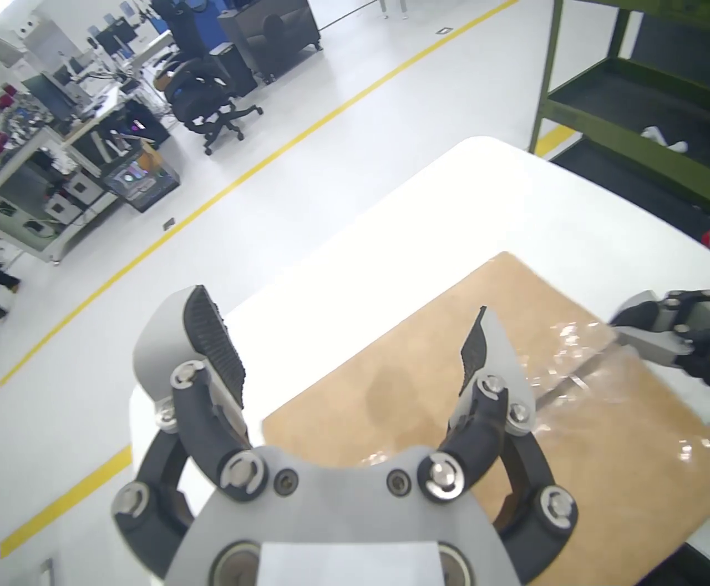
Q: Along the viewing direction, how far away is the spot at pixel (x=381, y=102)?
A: 76.7in
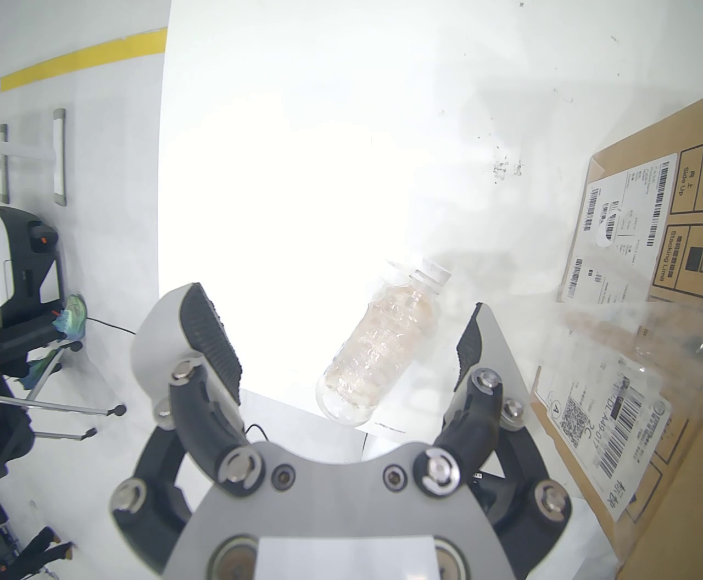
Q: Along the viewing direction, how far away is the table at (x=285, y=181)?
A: 11.4in
